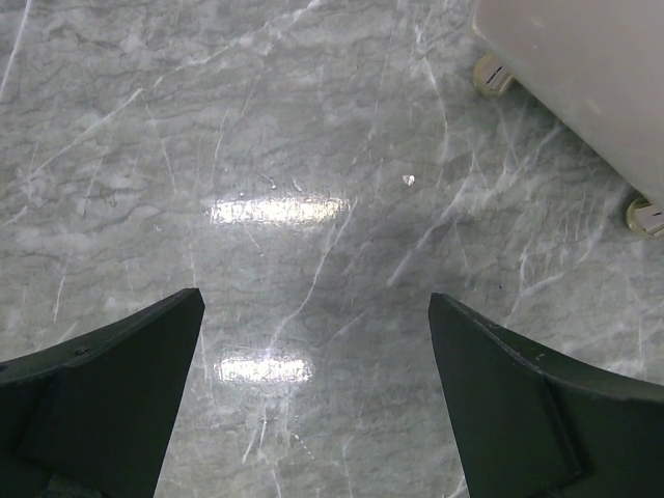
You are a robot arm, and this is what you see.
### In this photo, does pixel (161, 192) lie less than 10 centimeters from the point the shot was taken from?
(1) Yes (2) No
2

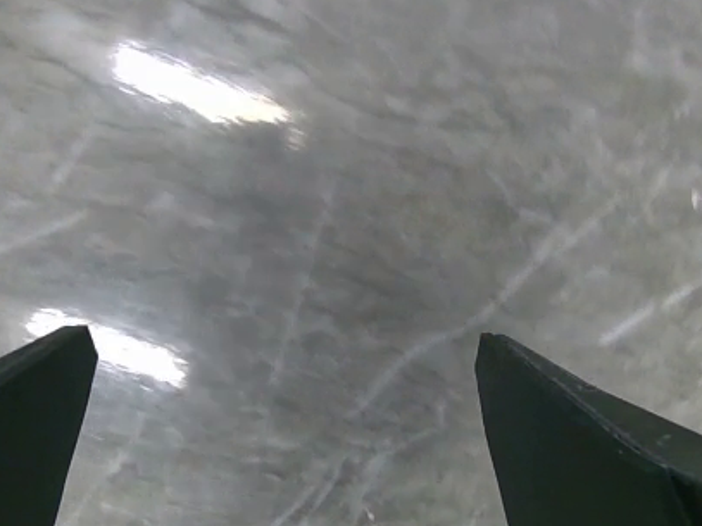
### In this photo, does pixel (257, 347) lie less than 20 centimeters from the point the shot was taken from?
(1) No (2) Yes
1

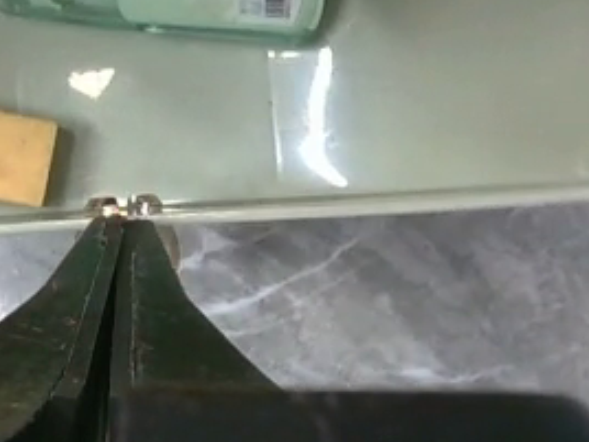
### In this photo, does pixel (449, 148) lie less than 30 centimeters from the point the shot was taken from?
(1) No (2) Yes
2

